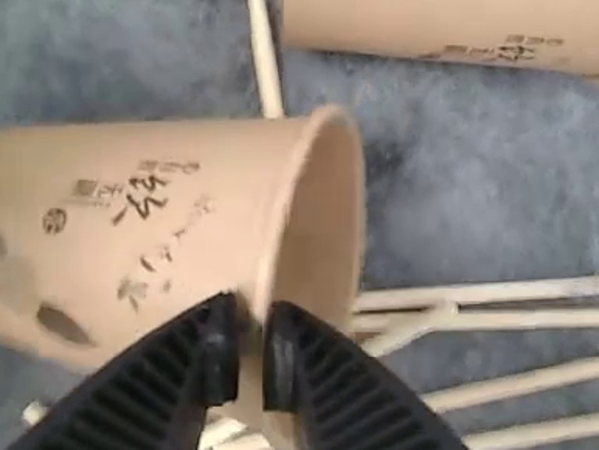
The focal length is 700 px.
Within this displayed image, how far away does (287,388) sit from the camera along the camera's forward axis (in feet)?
0.390

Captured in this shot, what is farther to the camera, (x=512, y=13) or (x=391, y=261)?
(x=391, y=261)

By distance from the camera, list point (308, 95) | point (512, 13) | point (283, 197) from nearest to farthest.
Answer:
point (283, 197) < point (512, 13) < point (308, 95)

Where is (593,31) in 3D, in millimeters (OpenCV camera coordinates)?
(70, -46, 167)

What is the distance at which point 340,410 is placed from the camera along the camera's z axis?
0.105 metres

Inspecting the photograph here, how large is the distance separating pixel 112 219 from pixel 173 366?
0.055 m

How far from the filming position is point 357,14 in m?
0.175

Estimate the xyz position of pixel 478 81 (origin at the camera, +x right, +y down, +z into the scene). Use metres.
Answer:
(0.056, -0.045, 0.217)

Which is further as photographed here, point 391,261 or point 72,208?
point 391,261

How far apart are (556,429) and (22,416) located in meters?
0.165

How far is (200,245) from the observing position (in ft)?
0.465

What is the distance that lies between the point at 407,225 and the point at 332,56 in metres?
0.057

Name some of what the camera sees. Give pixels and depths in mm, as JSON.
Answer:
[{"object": "tipped brown paper cup", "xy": [134, 222], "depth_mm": 154}, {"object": "loose wooden chopsticks", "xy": [539, 430], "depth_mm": 227}]

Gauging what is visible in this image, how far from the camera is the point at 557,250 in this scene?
0.743ft

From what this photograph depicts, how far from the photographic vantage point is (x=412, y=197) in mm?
218

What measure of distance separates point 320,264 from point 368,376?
8.3 centimetres

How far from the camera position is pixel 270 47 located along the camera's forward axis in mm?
203

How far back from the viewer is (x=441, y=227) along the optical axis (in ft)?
0.722
